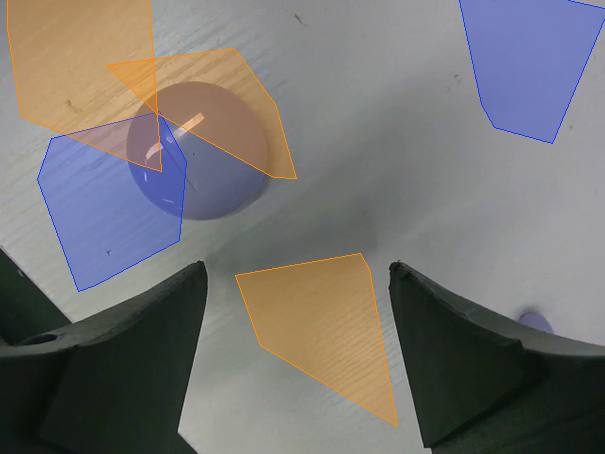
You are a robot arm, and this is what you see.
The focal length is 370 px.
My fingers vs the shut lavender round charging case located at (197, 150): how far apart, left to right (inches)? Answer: 1.4 left
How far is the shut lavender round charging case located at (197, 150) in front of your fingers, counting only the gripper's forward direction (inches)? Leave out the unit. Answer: 0.8
